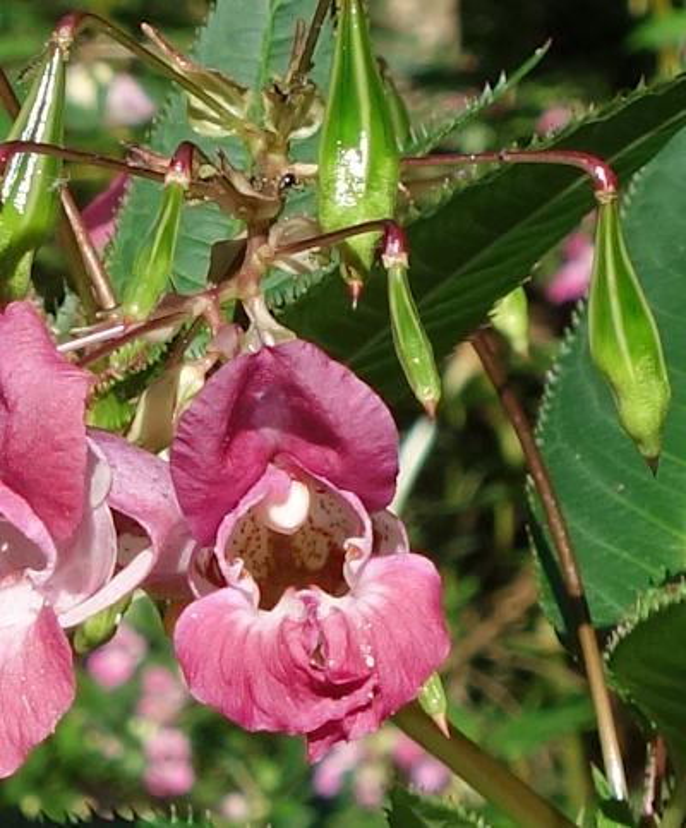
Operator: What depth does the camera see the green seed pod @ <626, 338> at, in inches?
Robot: 9.7
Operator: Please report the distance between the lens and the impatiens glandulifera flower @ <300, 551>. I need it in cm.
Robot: 26.5
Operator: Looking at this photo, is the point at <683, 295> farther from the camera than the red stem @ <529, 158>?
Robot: yes
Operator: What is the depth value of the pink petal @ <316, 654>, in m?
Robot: 0.247
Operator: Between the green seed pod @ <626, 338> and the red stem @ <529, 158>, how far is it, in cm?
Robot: 1.9
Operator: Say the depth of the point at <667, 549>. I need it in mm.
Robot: 317
